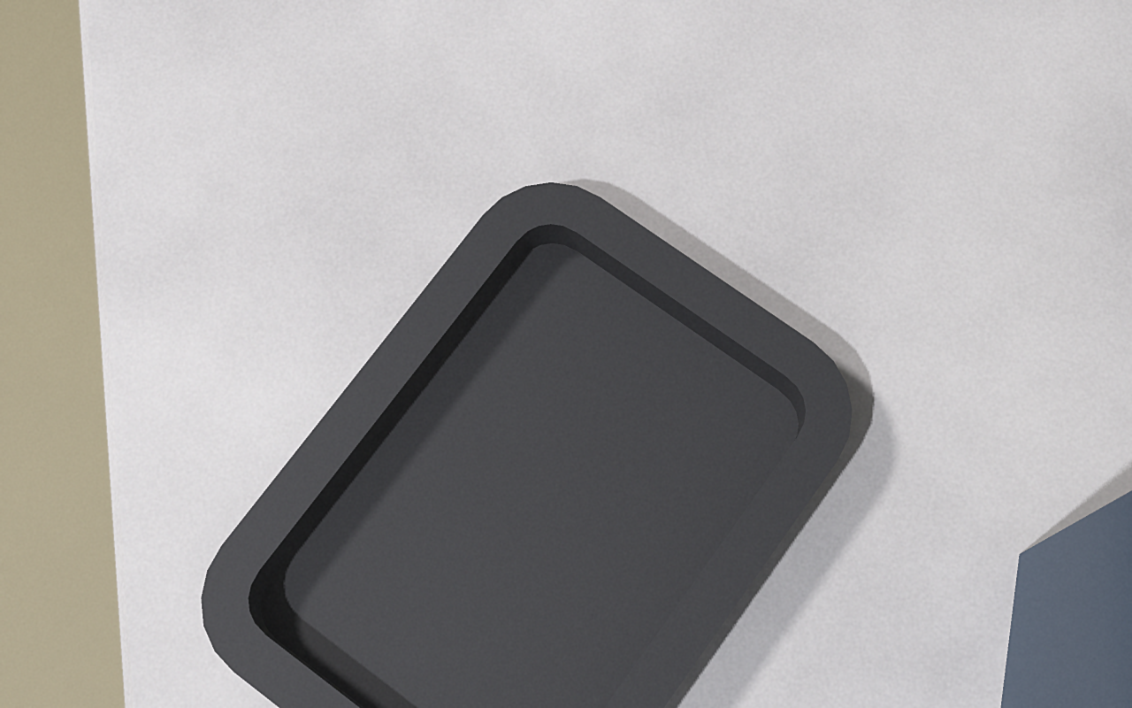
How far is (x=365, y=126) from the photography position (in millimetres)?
287

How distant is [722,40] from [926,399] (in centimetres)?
7.5

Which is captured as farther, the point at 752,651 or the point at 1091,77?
the point at 1091,77

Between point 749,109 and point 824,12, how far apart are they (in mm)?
24

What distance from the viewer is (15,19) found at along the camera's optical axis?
977 mm

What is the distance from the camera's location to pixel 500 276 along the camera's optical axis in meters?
0.272

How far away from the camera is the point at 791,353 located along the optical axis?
26.1 cm

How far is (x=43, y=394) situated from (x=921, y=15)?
0.726m

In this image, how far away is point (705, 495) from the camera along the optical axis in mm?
265

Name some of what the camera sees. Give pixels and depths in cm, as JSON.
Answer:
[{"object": "tray", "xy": [532, 480], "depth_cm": 26.6}]

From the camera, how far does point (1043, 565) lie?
0.812 ft

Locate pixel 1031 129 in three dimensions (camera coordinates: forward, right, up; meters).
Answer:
(0.284, 0.083, 0.040)

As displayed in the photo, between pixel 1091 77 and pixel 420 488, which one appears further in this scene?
pixel 1091 77

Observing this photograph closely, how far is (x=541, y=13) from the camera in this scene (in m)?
0.292

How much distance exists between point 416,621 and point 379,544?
14 mm

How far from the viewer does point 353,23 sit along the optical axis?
0.960 ft

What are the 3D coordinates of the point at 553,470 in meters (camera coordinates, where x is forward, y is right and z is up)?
(0.267, -0.002, -0.019)
